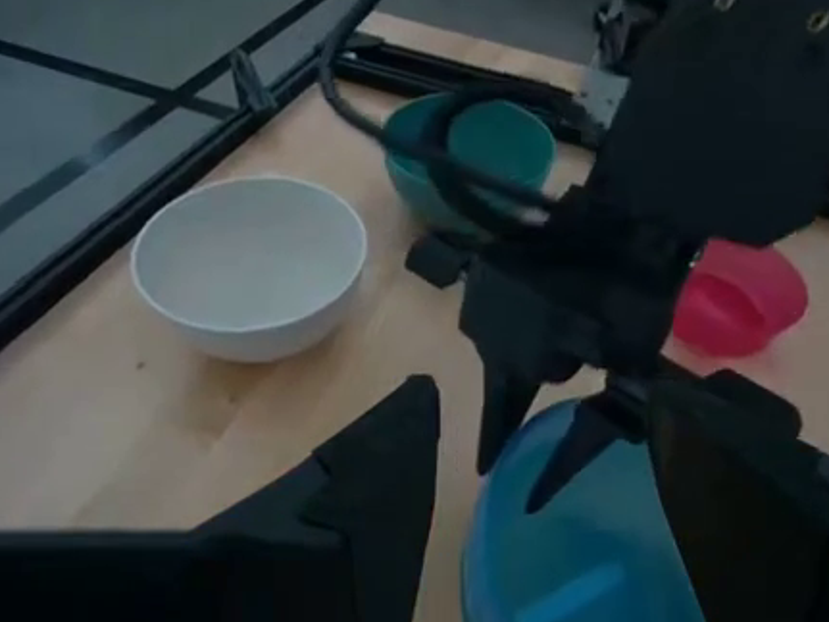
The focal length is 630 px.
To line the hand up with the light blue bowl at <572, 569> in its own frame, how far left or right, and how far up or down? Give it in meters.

right: 0.032m; down: 0.196m

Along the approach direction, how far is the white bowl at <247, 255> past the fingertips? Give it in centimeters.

35.6cm

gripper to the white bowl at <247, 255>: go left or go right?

left

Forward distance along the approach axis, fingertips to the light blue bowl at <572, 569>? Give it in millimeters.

167mm

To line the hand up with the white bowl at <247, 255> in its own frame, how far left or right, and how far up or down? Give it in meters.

left: 0.198m; down: 0.076m

